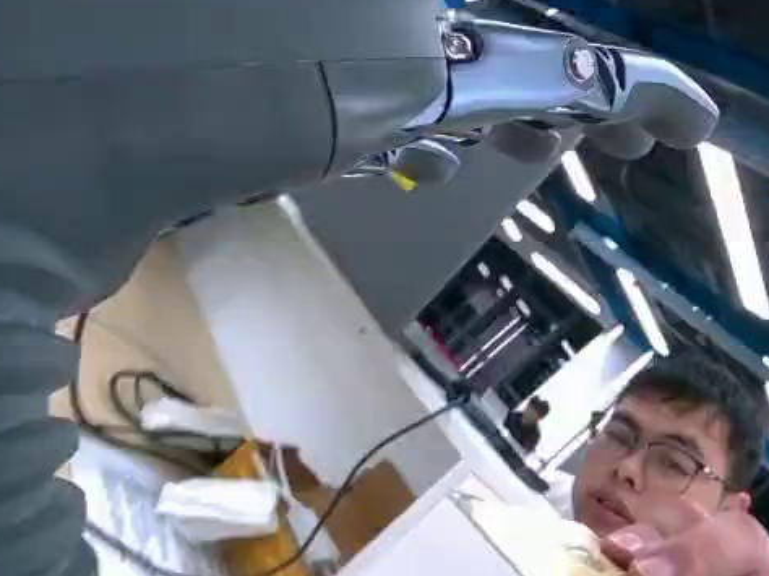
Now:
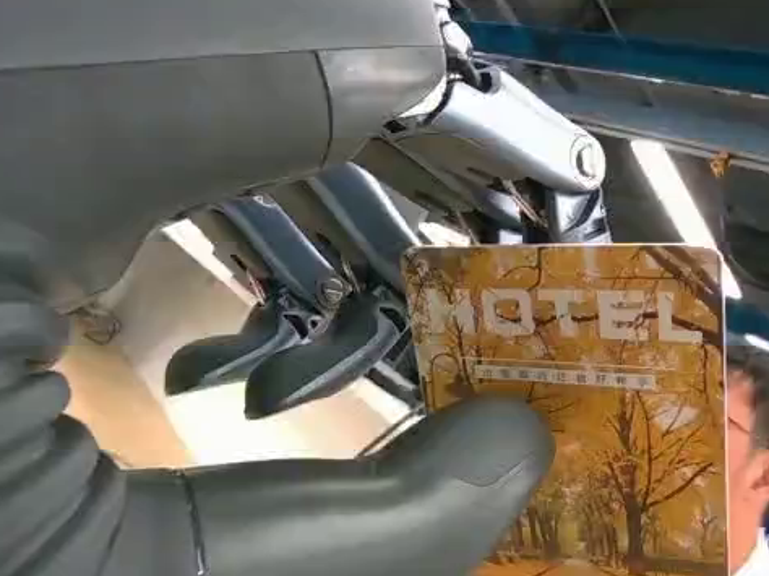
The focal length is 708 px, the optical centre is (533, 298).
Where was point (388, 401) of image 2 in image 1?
[422, 385]
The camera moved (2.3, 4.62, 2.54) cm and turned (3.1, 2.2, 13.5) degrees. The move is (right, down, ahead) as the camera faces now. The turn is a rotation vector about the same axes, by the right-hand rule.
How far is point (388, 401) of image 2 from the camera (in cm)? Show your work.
In image 1: (422, 385)
Lens distortion: small
Corrected for the turn = (422, 385) rotated by (-3.1, -2.2, -13.5) degrees = (421, 452)
Shift in y = 452 − 401 = 51 px
Pixels from centre = 452 − 298 = 154 px
Depth = (focal length × move down − pixels from centre × move ahead) ÷ shift = (708 × 4.62 − 154 × 2.54) ÷ 51 = (3270.96 − 391.16) ÷ 51 = 2879.8 ÷ 51 = 56.5 cm
